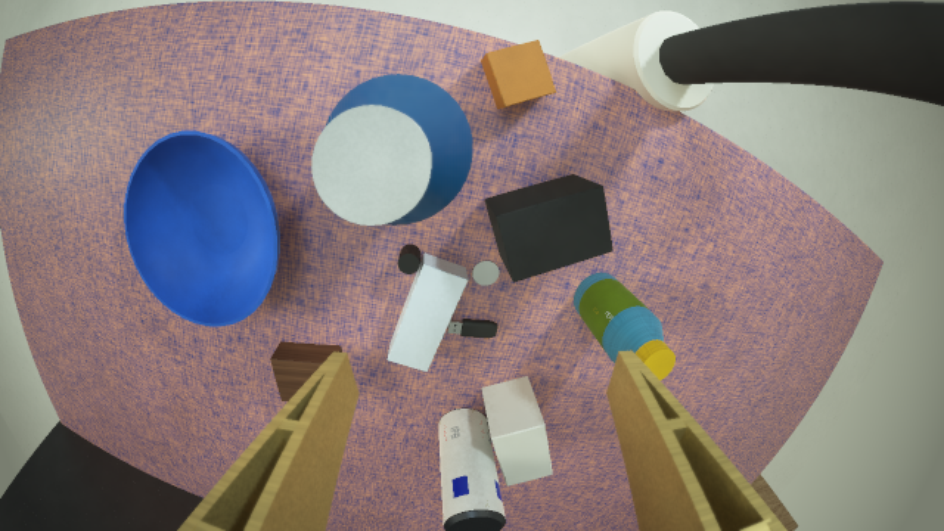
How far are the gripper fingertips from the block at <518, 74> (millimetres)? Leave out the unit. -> 213
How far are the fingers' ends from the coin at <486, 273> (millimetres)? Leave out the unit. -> 226
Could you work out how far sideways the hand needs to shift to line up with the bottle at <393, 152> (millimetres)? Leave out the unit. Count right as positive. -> -22
